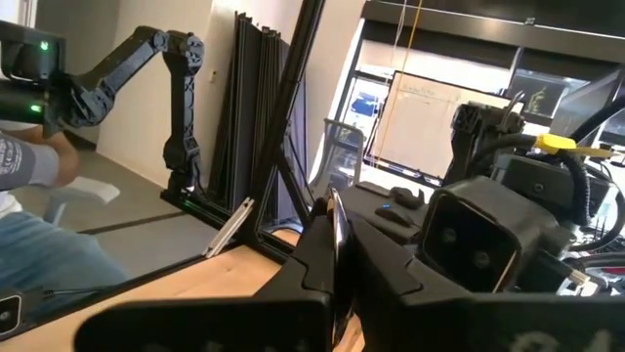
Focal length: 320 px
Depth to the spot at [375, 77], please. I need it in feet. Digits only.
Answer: 11.6
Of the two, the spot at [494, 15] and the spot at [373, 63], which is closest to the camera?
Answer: spot at [494, 15]
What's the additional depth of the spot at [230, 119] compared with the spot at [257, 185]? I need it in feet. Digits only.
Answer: 7.6
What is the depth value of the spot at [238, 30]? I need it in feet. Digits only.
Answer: 9.7
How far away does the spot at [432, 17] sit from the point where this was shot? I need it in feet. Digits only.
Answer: 10.7
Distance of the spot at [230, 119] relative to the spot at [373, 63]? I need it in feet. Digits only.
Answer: 5.6
